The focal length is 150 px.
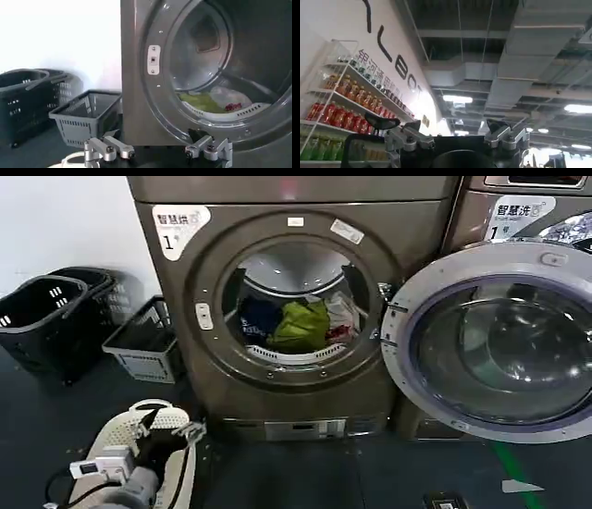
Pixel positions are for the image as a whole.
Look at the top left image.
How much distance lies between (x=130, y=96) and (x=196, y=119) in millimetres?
31

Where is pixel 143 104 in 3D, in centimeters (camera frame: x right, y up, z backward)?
(-0.1, -0.8, -6.1)

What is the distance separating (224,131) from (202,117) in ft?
0.040

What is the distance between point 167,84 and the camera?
0.203 ft

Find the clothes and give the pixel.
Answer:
(211, 101)

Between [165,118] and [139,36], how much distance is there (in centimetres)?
3.5

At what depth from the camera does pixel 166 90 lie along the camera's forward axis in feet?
0.205

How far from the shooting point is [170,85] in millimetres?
62

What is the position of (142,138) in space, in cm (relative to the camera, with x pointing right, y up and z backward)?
(-0.1, -2.4, -6.6)

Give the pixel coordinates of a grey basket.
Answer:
(86, 116)

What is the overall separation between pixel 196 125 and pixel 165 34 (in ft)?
0.137

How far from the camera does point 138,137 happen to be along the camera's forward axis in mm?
66

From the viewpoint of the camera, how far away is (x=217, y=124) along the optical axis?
0.069 m

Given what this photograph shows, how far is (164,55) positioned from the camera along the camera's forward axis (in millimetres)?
58

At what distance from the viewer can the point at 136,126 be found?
0.065m

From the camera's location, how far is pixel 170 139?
0.217 ft
